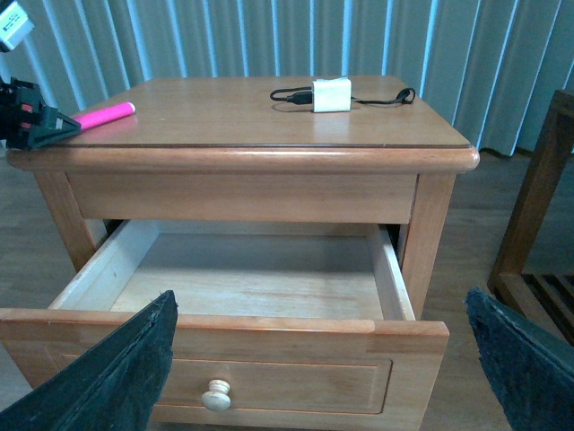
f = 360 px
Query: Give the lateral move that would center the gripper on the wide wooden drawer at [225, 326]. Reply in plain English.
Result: 57 mm left, more or less.
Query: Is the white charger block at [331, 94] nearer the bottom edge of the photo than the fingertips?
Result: No.
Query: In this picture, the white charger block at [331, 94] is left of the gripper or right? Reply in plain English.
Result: Right, I think.
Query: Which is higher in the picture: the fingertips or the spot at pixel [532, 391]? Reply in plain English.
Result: The fingertips are higher in the picture.
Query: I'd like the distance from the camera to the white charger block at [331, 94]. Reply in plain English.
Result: I'd estimate 443 mm.
